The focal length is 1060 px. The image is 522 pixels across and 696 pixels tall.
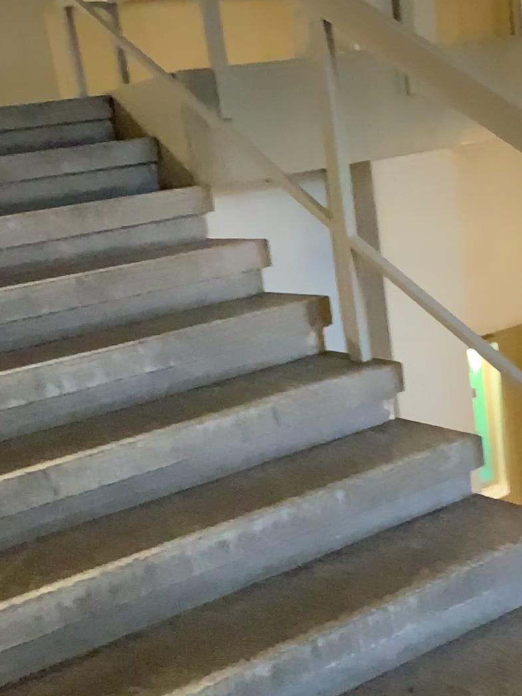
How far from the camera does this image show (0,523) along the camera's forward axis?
2234 mm

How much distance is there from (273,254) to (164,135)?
2.31ft

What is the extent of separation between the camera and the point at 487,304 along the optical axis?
4697mm

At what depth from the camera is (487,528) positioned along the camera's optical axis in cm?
240

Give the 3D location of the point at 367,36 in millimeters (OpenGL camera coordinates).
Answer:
(236, 682, -2396)

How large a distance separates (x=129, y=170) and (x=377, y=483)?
1.55 meters

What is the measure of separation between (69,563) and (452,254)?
279cm

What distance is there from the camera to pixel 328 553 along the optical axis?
7.86 feet

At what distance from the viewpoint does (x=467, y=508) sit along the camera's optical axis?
2551mm

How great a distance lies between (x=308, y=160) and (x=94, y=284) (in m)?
1.07

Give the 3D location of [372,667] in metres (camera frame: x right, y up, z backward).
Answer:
(0.23, -0.65, -2.11)

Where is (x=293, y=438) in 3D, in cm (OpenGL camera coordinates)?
(8, -23, -264)

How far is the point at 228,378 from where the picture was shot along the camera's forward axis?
111 inches

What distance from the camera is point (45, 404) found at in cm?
254

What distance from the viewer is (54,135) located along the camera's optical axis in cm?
357

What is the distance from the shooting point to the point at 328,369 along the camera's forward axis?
2794 mm
